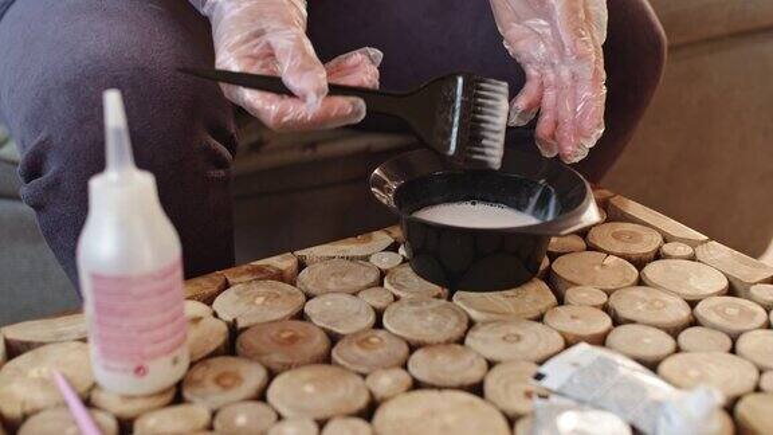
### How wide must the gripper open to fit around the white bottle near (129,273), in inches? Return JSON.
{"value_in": 2.1}

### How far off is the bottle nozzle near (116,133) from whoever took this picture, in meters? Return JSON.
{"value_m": 0.723}

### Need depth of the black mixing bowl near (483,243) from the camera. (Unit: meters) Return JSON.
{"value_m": 0.860}

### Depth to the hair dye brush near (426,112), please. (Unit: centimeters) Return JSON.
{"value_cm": 89.5}

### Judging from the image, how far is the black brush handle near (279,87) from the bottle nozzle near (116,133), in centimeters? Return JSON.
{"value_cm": 15.9}

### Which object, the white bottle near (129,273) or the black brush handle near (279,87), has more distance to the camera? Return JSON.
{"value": "black brush handle"}

